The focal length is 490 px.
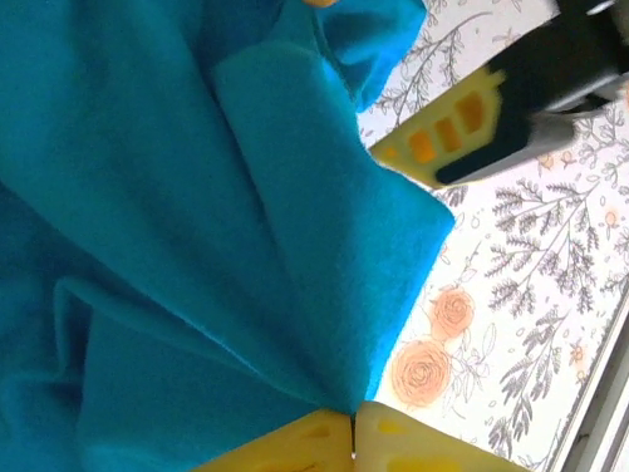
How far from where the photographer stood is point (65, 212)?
0.176m

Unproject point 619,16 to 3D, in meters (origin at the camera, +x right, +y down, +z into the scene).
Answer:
(0.069, -0.049, 0.106)

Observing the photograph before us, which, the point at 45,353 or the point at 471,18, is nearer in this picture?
the point at 45,353

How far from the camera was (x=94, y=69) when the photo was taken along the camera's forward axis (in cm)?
18.8

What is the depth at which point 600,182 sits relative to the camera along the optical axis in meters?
0.322

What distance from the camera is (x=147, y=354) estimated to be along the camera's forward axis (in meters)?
0.191

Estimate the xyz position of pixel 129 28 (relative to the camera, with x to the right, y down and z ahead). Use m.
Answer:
(-0.068, -0.077, 0.187)

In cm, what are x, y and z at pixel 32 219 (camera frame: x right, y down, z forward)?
(-11.7, -0.7, 21.1)

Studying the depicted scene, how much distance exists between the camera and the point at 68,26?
191 millimetres

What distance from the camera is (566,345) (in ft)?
1.003

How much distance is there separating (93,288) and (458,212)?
20.0cm

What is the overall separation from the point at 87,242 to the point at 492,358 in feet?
0.760

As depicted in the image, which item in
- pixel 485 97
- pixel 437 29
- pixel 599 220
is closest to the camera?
pixel 485 97

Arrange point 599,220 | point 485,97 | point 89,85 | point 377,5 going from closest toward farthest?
point 485,97 → point 89,85 → point 377,5 → point 599,220

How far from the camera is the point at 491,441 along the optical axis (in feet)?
0.937

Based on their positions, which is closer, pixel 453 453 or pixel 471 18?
pixel 453 453

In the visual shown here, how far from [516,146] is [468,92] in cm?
2.0

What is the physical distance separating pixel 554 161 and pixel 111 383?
0.934 ft

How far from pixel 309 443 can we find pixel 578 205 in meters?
0.303

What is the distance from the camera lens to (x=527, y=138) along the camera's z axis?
123mm

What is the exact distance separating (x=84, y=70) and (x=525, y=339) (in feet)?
0.901

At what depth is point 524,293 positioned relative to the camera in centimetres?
29.9

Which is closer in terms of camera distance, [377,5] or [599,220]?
[377,5]
